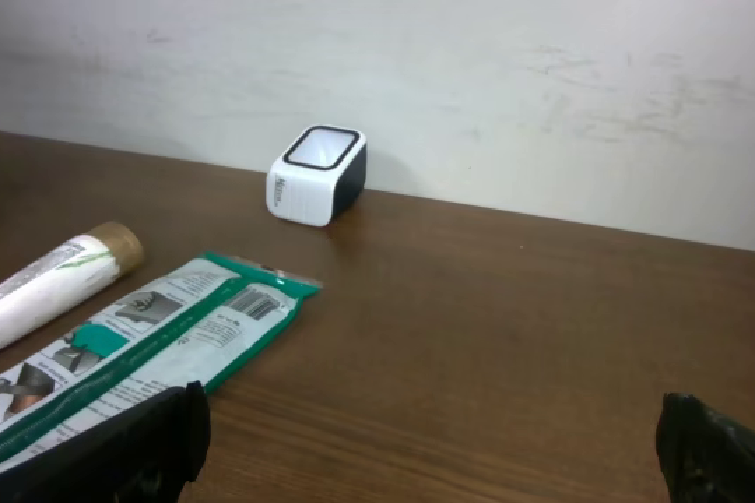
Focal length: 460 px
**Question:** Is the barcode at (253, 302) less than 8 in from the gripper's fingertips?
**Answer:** No.

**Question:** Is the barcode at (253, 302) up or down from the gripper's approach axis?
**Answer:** Down.

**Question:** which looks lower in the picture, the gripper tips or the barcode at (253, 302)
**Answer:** The gripper tips.

